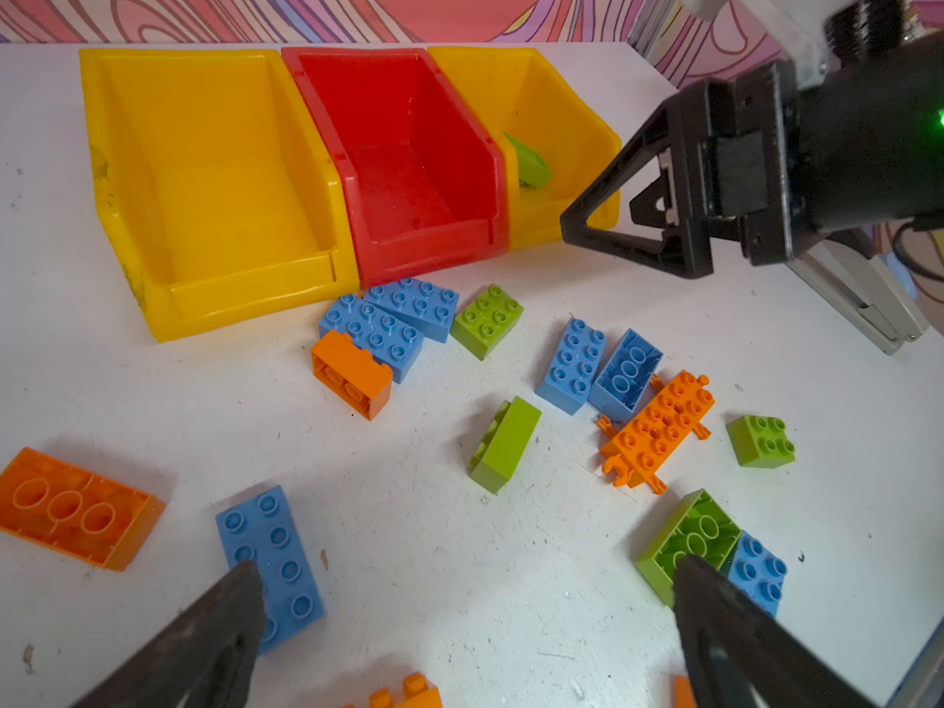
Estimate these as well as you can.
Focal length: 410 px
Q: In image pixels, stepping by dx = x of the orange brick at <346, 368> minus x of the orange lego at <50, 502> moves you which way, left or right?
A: Right.
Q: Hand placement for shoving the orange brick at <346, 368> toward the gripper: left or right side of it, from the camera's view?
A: Left.
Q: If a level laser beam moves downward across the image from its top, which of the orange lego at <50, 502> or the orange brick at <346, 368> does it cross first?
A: The orange brick.
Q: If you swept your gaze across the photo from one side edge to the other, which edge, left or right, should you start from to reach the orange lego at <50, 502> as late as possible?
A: Right.
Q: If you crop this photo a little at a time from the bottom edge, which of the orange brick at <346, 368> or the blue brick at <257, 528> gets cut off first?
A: The blue brick.
